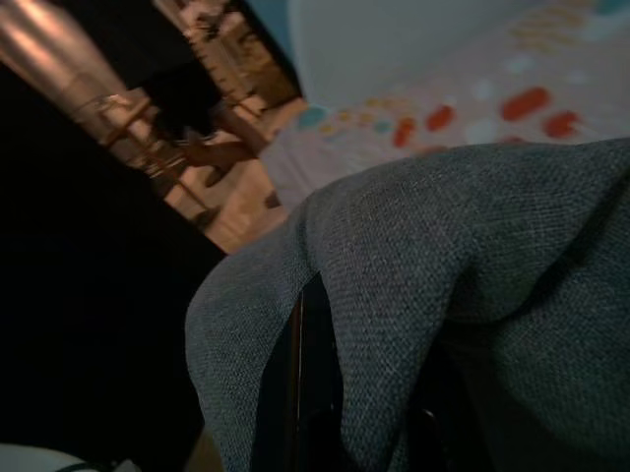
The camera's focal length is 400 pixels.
I'm checking: the spot at x=526, y=84 further than 6 inches from the camera? (yes/no)
Yes.
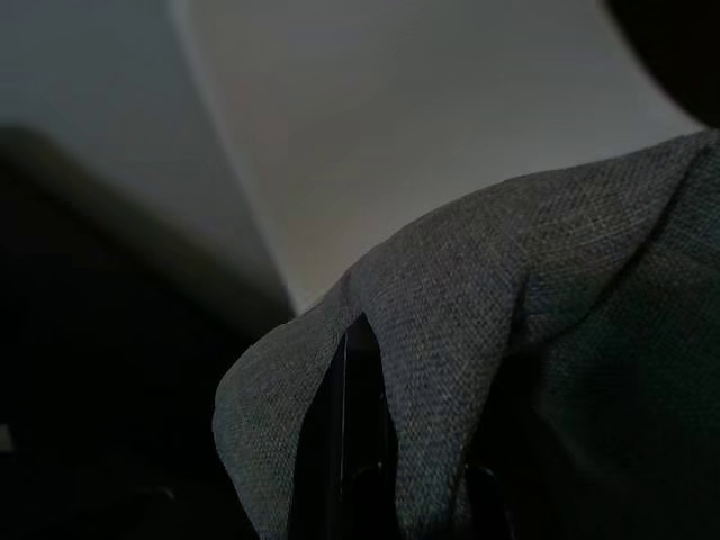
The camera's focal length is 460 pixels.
I'm checking: the spot at x=632, y=219 further than 6.4 inches from the camera? (yes/no)
No.
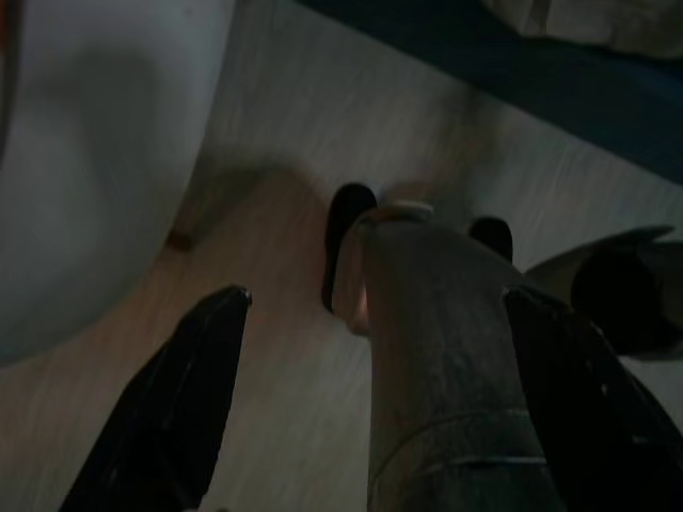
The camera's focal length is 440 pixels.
I'm checking: the spot at x=234, y=198 further than 11 inches from the camera? (yes/no)
Yes.
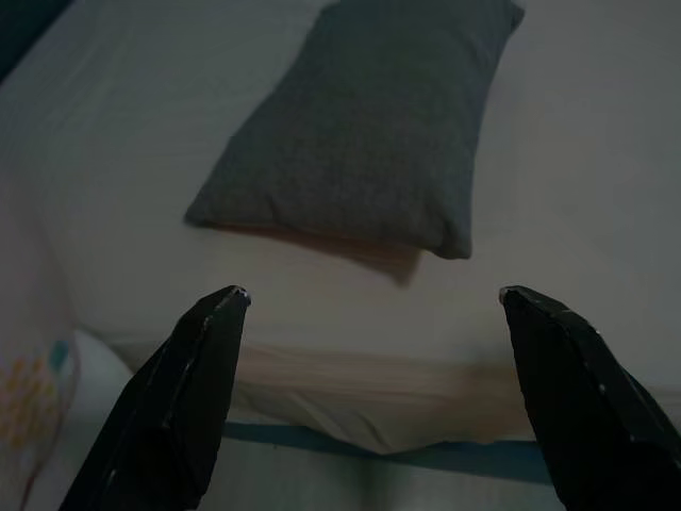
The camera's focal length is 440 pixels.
I'm checking: the spot at x=36, y=416 further than 9 inches from the camera? (yes/no)
Yes.
